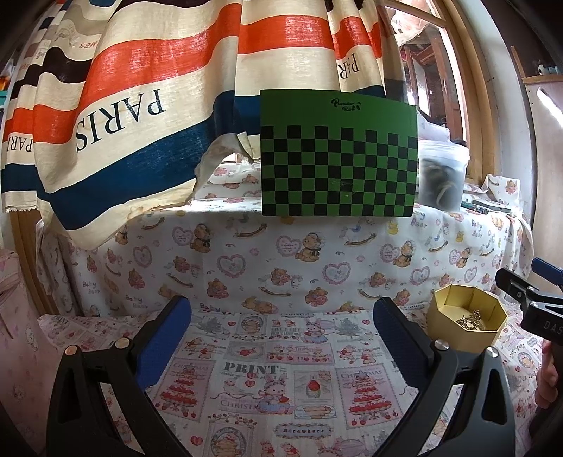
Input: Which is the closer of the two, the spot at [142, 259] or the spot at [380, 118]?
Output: Pretty sure it's the spot at [380, 118].
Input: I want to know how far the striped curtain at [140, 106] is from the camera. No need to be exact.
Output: Close to 18 centimeters.
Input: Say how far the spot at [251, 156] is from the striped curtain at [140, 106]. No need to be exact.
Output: It's about 15 centimeters.
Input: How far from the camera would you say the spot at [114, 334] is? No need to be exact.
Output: 21 centimeters or so.
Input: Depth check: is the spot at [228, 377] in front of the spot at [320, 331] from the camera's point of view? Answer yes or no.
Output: Yes.
